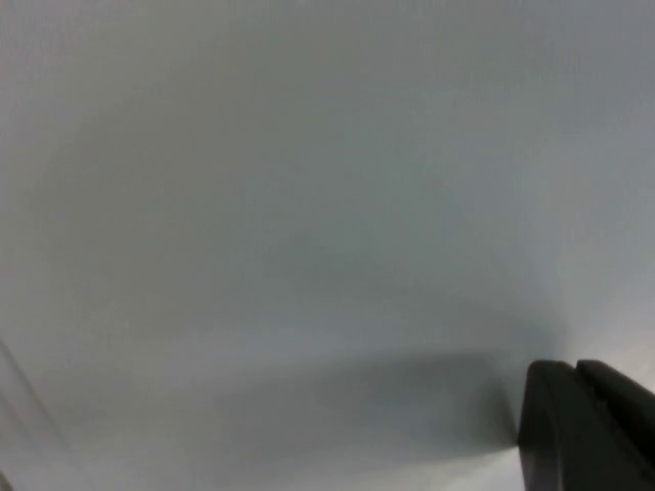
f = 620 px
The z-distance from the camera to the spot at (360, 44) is 10.3 cm.
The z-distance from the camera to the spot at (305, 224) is 10.7 cm.
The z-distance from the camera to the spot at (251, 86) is 10.1 cm.
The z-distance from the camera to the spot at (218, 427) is 11.1 cm.
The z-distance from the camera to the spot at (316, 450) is 11.6 cm.
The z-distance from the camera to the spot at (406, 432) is 12.0 cm.
